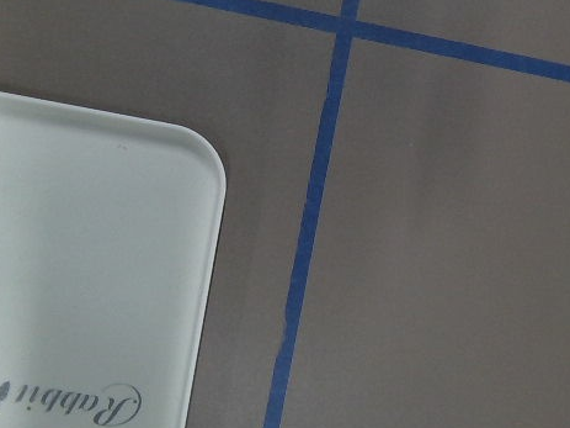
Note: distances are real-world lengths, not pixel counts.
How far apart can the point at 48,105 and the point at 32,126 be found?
1.7cm

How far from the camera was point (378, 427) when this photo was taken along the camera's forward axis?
0.36 meters

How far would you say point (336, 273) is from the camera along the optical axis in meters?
0.36

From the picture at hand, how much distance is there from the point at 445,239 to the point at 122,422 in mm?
232

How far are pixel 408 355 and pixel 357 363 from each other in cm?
3.3

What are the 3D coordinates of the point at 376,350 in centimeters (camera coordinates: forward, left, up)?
(35.7, -5.8, -8.7)

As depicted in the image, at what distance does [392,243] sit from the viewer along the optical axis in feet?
1.17

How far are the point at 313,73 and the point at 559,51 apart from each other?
15.7cm

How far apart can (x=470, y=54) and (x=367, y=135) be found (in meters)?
0.08

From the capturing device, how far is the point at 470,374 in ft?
1.18

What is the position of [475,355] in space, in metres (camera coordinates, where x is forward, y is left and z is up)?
(0.359, -0.123, -0.092)

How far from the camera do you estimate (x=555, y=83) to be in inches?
14.13

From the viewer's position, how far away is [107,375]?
1.143 feet

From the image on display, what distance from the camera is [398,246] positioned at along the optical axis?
1.170 feet

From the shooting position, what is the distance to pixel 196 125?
352mm

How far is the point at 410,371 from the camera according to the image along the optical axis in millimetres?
358

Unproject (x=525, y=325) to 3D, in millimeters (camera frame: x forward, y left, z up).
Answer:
(360, -156, -72)

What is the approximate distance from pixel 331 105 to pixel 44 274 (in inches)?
7.97
